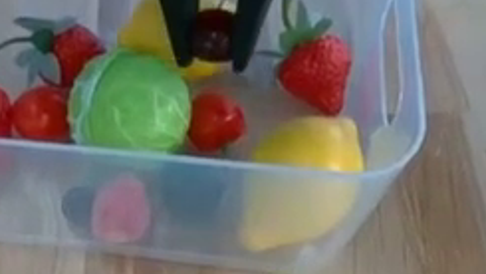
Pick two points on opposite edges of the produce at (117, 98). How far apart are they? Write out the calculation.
Physical size ≈ 4.7 cm
Endpoints: (70, 94), (188, 104)
Apparent size = √((188 − 70)² + (104 − 94)²) = 118 px
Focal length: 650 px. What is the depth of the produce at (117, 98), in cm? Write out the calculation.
Distance = focal length × physical size / apparent size = 650 × 4.7 / 118 = 25.9 cm
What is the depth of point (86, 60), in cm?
29.1
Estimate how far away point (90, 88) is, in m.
0.253
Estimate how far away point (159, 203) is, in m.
0.220
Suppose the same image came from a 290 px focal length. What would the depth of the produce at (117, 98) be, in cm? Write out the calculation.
Distance = focal length × physical size / apparent size = 290 × 4.7 / 118 = 11.6 cm
